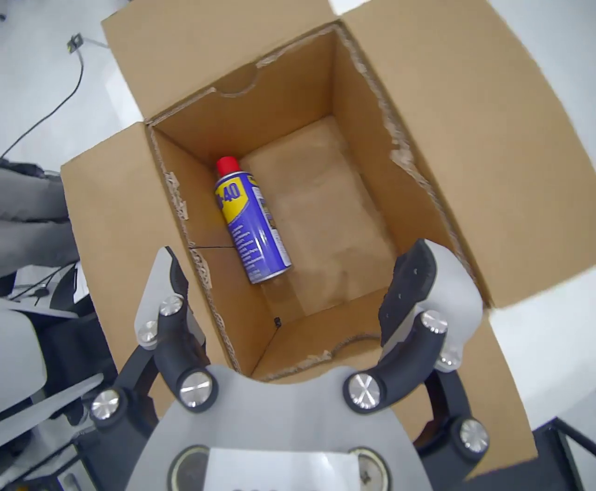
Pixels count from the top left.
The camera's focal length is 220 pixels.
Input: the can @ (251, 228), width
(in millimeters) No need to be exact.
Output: For the can @ (251, 228), the width is 63 mm.
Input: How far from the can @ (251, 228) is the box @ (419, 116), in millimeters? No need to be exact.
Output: The box @ (419, 116) and the can @ (251, 228) sit about 229 mm from each other.
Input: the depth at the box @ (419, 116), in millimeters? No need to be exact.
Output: The box @ (419, 116) has a depth from the camera of 187 mm.
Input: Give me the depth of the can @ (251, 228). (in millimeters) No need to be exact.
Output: The can @ (251, 228) has a depth from the camera of 309 mm.
